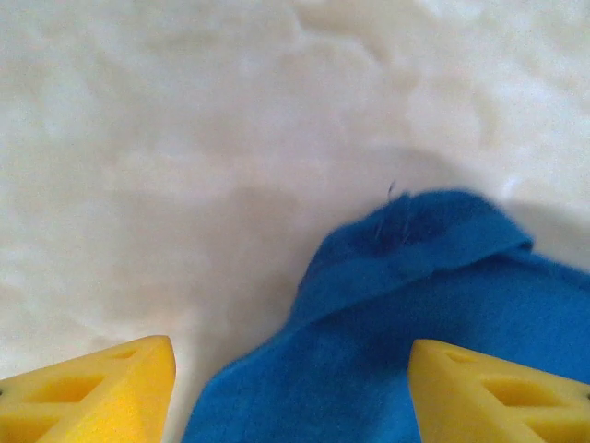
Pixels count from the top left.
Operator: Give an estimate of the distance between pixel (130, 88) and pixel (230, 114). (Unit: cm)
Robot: 3 cm
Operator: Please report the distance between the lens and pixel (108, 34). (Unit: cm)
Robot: 11 cm
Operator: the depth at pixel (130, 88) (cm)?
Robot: 11 cm
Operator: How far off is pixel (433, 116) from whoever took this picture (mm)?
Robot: 117 mm
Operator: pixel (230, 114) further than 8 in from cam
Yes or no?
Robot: no
